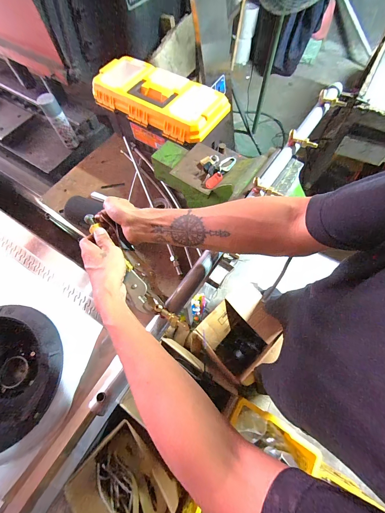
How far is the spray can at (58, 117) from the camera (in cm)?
94.3
